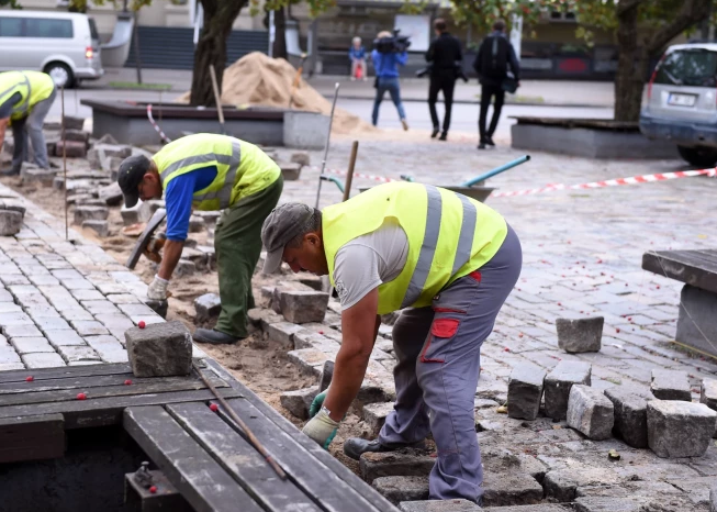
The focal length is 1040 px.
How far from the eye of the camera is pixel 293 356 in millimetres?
5980

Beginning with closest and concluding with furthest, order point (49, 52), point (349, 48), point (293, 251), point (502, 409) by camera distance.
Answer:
point (293, 251)
point (502, 409)
point (49, 52)
point (349, 48)

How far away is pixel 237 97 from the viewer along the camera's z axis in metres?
19.4

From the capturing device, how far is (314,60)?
124 ft

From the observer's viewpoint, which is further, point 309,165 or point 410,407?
point 309,165

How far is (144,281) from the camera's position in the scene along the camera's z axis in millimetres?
7944

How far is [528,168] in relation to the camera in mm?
14799

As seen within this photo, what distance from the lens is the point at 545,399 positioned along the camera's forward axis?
5.12m

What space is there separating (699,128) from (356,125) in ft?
23.2

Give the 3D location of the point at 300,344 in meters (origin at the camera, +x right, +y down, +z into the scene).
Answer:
(-0.35, 0.54, 6.34)

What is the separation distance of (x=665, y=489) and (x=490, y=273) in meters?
1.19

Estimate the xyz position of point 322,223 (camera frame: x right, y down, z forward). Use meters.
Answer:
(-0.14, -0.12, 3.98)

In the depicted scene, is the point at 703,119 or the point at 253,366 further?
the point at 703,119

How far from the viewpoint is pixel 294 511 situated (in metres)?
3.28

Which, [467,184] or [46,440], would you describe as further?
[467,184]

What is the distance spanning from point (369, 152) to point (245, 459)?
1263 centimetres

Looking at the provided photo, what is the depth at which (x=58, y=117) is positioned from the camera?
19.0m

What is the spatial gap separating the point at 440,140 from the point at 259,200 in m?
12.1

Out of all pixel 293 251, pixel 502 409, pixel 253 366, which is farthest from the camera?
pixel 253 366

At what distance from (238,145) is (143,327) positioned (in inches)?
81.4

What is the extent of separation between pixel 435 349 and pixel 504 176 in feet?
33.3

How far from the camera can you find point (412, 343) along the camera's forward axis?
452 cm

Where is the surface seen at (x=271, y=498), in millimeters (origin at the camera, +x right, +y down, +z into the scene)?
(-279, 779, 3359)
